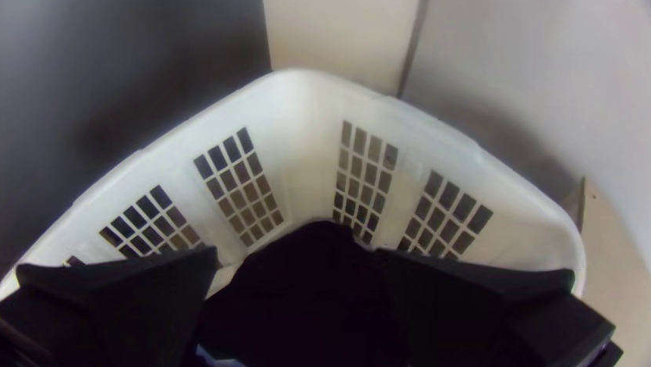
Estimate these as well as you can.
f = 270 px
Relative to the camera, the slotted basket at [306, 150] sits at a depth of 38.2 centimetres.
The Euclidean distance from the slotted basket at [306, 150] to the spot at [184, 311] measures 32.4 centimetres.
Out of the spot at [435, 298] and the spot at [502, 59], the one further from the camera is the spot at [502, 59].
Comparing how far the spot at [480, 296] and the spot at [285, 209] are from the camera, the farther is the spot at [285, 209].
The distance from the camera to the spot at [291, 230] is 46.5 centimetres.
From the spot at [502, 59] to the spot at [435, 298] it is 47.3 centimetres.
